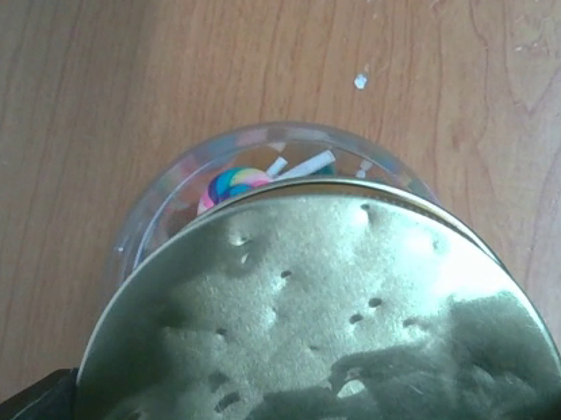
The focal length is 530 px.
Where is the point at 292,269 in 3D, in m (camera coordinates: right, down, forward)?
(0.002, 0.009, 0.082)

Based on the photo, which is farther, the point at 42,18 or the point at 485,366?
the point at 42,18

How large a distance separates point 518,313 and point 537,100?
4.55 inches

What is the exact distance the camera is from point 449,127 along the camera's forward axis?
0.173m

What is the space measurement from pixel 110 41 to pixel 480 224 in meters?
0.144

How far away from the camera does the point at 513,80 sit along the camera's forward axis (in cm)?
17.1

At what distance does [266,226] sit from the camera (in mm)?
83

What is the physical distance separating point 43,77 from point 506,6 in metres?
0.164

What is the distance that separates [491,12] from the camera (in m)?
0.174

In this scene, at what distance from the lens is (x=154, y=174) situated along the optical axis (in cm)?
18.6

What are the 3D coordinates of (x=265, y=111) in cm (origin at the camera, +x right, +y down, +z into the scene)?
(-0.5, -3.4, 18.2)

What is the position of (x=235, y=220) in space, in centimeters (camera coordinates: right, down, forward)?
(-0.7, 0.2, 8.3)

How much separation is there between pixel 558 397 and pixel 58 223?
0.544ft

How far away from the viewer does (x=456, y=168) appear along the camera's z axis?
0.562 ft

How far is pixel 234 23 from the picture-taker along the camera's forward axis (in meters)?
0.187

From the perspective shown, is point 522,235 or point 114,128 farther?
point 114,128

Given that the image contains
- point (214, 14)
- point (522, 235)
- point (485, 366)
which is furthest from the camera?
point (214, 14)

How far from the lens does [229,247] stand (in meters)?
0.084

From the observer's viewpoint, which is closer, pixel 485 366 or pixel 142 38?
pixel 485 366

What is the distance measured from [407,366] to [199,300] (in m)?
0.034

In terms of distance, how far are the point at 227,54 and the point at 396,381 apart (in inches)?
5.43

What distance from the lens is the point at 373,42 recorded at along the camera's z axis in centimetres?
17.9

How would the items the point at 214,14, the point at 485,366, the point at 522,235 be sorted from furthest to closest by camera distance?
1. the point at 214,14
2. the point at 522,235
3. the point at 485,366
